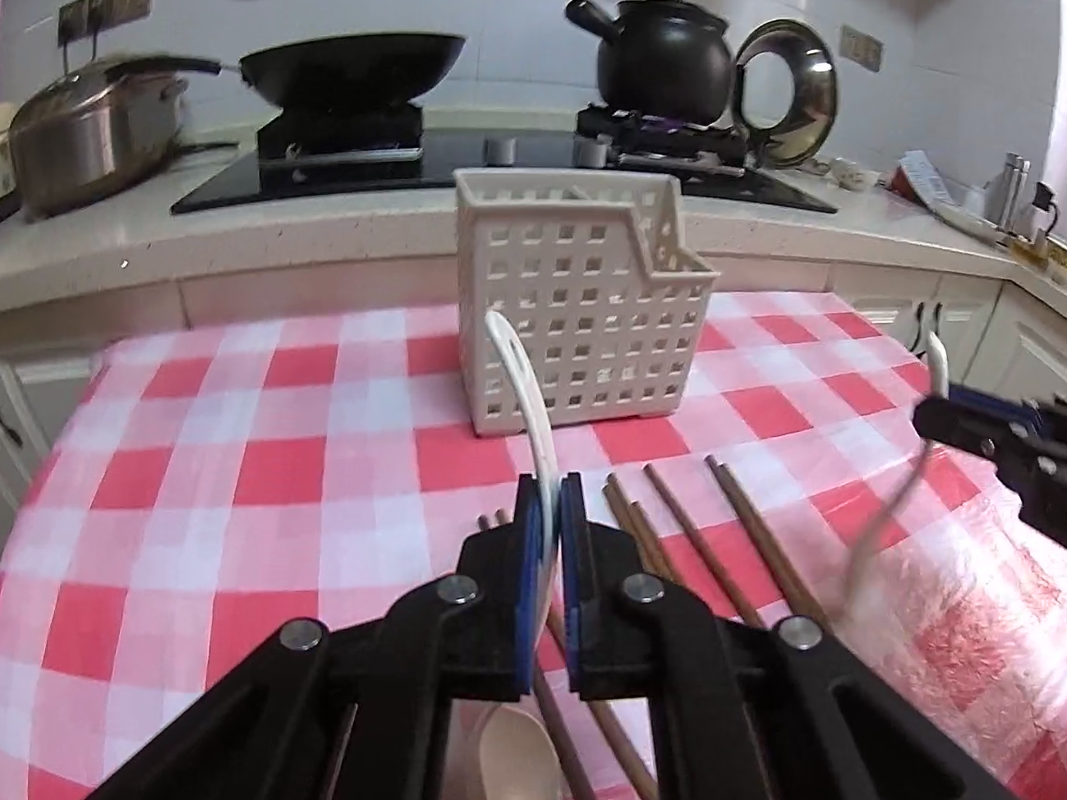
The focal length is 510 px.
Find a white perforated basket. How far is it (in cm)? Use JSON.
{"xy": [577, 319], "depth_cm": 27.9}
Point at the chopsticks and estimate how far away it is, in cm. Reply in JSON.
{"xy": [689, 530], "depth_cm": 25.5}
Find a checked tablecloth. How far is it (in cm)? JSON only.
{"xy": [224, 481], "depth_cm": 25.2}
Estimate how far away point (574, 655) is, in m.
0.07
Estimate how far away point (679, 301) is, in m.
0.29
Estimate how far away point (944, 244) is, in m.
0.61
